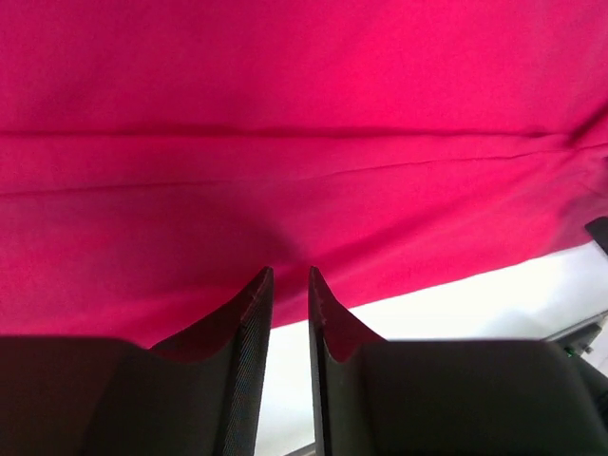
the magenta t-shirt located at (x=304, y=142) ↔ the spot at pixel (x=186, y=196) distance:
4.5cm.
the magenta t-shirt located at (x=304, y=142) depth:
13.3cm.
further back: the spot at pixel (x=186, y=196) or the spot at pixel (x=271, y=375):
The spot at pixel (x=271, y=375).
camera-to-spot at pixel (x=511, y=221) distance:
22.9cm.
the spot at pixel (x=577, y=171) camera depth:
22.7cm.
